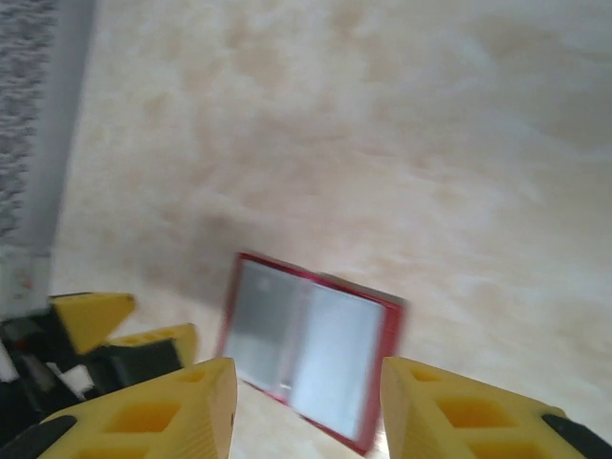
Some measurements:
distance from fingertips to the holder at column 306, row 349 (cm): 19.6
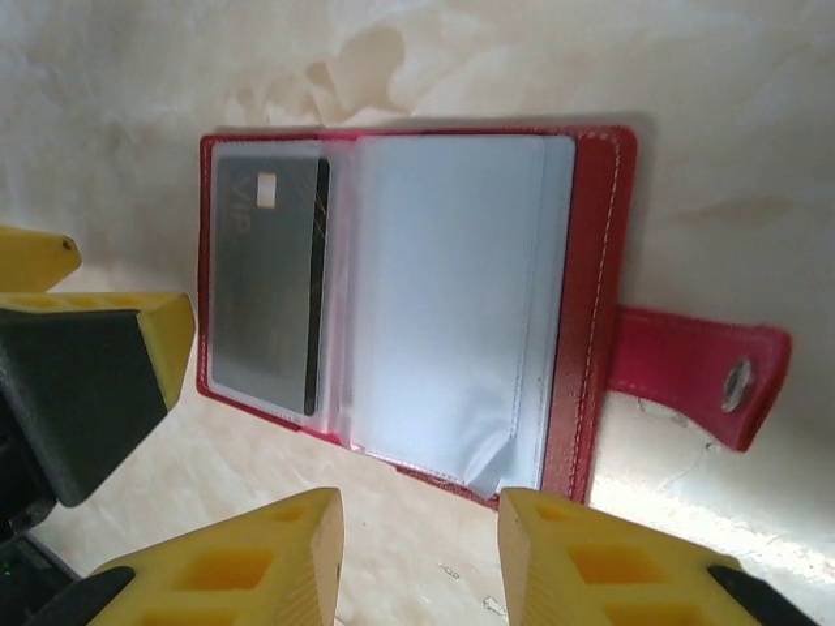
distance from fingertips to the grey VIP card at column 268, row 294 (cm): 11.2
